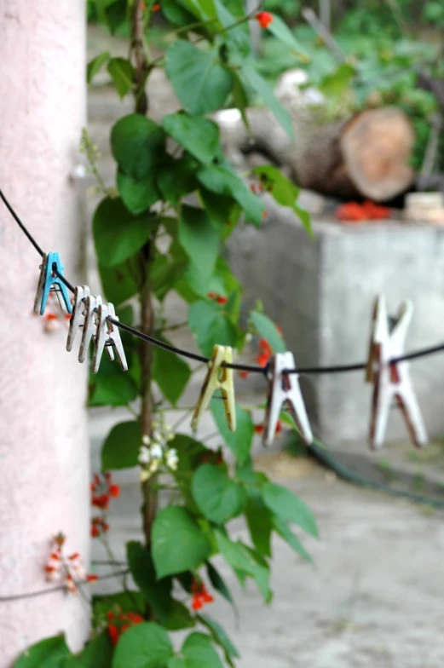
| the yellow clothespin seen at [217, 382] estimated length | 0.07 m |
| the yellow clothespin seen at [217, 382] vs the cut log farther | The cut log |
| Distance (the cut log seen at [338, 151], the yellow clothespin seen at [217, 382]) | 2.79 m |
| distance camera to the green leaf seen at [149, 580] | 1.77 m |
